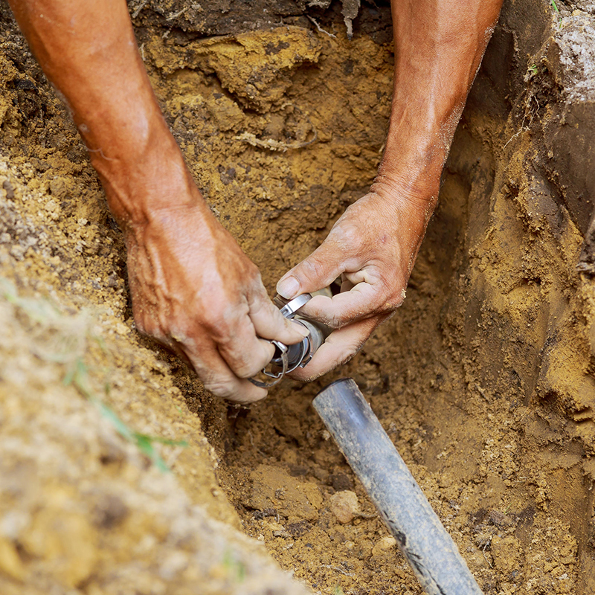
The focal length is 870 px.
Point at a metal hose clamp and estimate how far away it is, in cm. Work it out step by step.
Pixel: (289, 352)
Opposite edges: (274, 385), (306, 293)
Size in the image = sqrt((306 - 274)**2 + (385 - 293)**2) = 97 px
Real size ~ 6.5 cm
Depth = focal length * real size / size in the image = 870 * 6.5 / 97 = 58.3 cm
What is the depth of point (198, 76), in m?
0.725
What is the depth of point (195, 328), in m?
0.528
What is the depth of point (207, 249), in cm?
53.3
